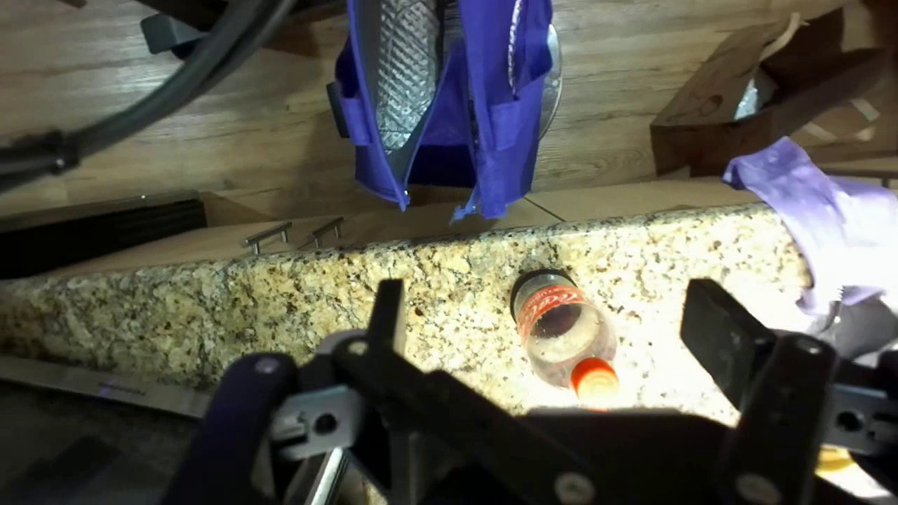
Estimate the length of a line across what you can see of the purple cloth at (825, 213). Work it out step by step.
Physical size: about 19.0 cm
Edges: (780, 139), (875, 295)
Size in pixels = sqrt((875 - 780)^2 + (295 - 139)^2) = 183 px
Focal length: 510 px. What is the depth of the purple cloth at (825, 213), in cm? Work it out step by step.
Distance from the camera = focal length * physical size / size in pixels = 510 * 19.0 / 183 = 53.0 cm
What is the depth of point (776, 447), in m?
0.080
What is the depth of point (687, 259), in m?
0.537
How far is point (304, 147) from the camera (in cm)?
135.6
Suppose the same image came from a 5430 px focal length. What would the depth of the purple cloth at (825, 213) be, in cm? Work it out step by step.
Distance from the camera = focal length * physical size / size in pixels = 5430 * 19.0 / 183 = 563.8 cm
